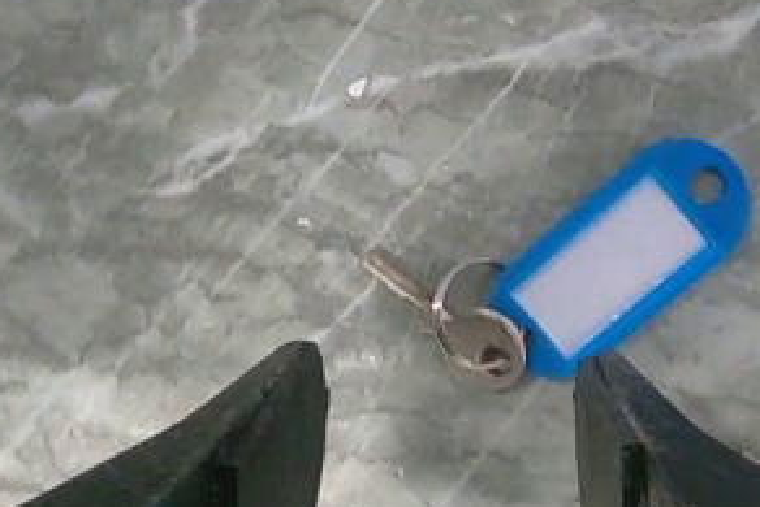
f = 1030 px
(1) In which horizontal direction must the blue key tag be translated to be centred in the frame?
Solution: left
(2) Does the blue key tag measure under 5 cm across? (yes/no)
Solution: yes
